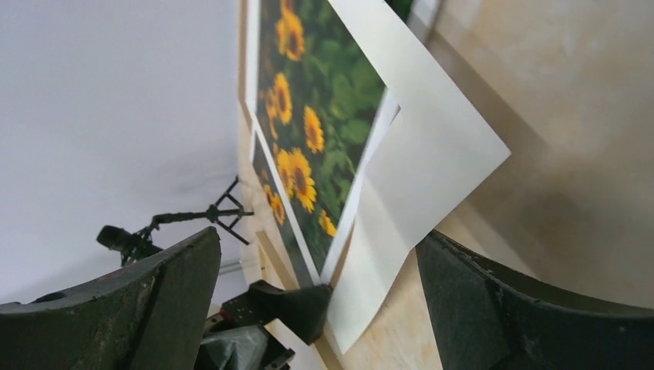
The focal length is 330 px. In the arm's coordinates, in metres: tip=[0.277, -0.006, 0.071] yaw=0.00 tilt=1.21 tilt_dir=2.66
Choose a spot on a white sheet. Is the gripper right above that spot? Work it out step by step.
White sheet: at (441, 150)
Spot straight below the gripper: (427, 209)
Offset right in the image ≈ 0.004 m
Offset up in the image ≈ 0.033 m
Image right, in the arm's axes = (cos(yaw), sin(yaw)) = (cos(0.00), sin(0.00)) = (1.000, 0.000)
Image up, in the arm's axes = (-sin(yaw), cos(yaw)) = (0.000, 1.000)
Move = offset right × image right + offset up × image up = 0.004 × (1.000, 0.000) + 0.033 × (0.000, 1.000) = (0.004, 0.033) m
Target = tip + move = (0.277, -0.006) + (0.004, 0.033) = (0.281, 0.027) m
Distance to move = √(0.004² + 0.033²) = 0.033 m
Lined up (within 0.02 m)? 0.033 ≥ 0.02, so no
